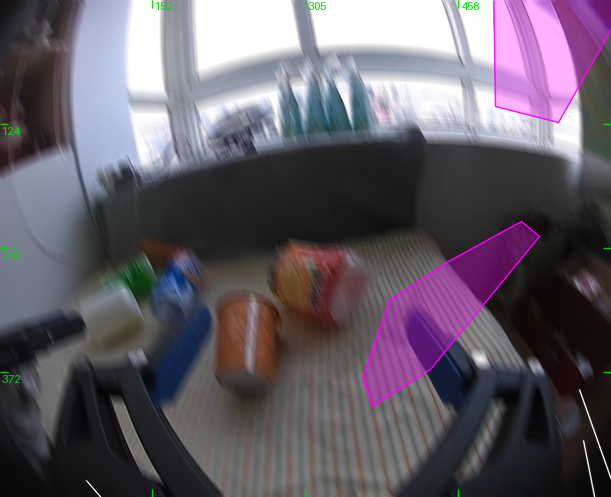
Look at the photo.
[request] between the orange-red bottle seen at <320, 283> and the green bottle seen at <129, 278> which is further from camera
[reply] The green bottle
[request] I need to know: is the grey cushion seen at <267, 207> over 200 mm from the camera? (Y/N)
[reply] Y
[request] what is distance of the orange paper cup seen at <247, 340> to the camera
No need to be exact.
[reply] Approximately 189 mm
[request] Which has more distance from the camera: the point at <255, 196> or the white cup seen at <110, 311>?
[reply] The point at <255, 196>
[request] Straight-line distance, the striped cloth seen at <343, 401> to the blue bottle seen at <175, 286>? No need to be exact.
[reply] Approximately 253 mm
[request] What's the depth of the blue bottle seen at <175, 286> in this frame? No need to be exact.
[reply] Approximately 284 mm
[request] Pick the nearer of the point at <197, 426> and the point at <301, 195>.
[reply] The point at <197, 426>
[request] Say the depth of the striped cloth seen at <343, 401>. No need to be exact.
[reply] Approximately 171 mm
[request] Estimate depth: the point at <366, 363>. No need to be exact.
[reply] Approximately 205 mm
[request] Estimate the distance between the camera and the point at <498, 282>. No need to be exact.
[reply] Approximately 482 mm
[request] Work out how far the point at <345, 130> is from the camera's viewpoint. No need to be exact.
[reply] Approximately 547 mm
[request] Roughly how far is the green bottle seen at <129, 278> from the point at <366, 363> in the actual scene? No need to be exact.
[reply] Approximately 401 mm
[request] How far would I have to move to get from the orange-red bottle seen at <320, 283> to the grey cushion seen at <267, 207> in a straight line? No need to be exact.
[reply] Approximately 254 mm
